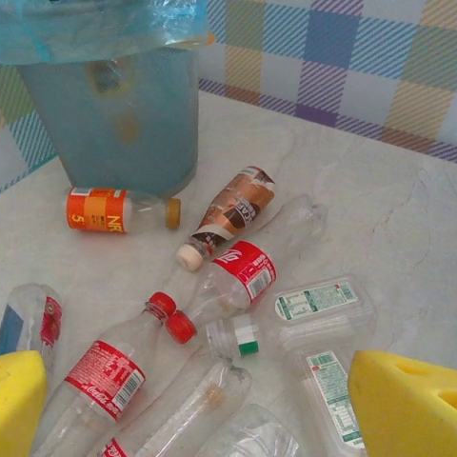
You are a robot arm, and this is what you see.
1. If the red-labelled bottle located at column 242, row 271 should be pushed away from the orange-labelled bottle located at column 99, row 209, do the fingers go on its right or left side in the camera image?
Left.
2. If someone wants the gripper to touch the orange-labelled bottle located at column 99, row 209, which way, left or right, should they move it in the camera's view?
Left.
